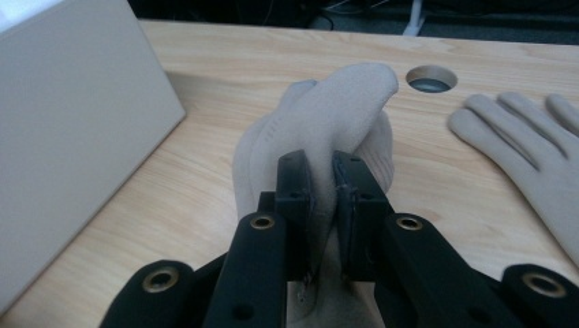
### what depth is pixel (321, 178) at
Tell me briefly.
10.5 centimeters.

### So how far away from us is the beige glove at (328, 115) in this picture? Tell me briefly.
Roughly 12.8 centimeters.

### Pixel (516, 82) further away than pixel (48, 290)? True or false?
true

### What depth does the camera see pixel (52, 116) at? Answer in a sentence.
It's about 20.7 centimeters away.

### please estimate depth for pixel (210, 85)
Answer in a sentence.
That's 36.2 centimeters.

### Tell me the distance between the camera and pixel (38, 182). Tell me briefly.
Estimated at 20.9 centimeters.

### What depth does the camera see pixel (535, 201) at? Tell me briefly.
Depth: 19.6 centimeters.

